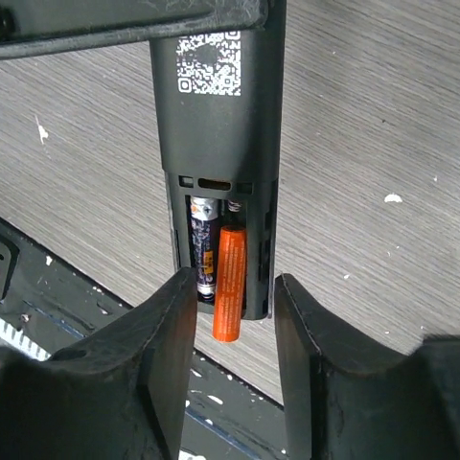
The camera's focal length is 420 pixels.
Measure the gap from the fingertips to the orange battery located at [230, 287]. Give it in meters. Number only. 0.004
